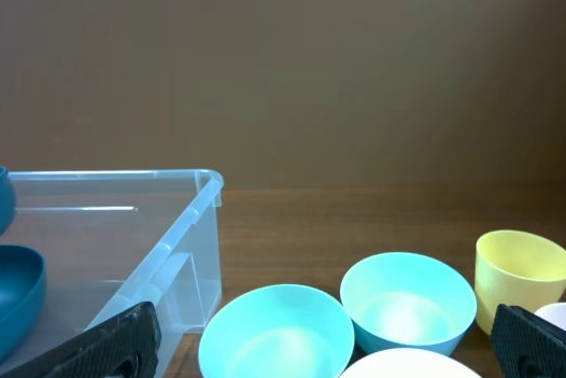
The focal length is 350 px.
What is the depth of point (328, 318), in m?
0.307
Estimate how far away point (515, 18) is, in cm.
53.8
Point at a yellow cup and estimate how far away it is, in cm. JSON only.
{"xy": [525, 265], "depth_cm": 33.8}
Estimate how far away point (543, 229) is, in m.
0.498
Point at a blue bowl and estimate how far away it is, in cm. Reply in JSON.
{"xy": [277, 344], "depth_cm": 31.6}
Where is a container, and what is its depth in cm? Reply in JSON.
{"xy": [118, 226], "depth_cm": 35.9}
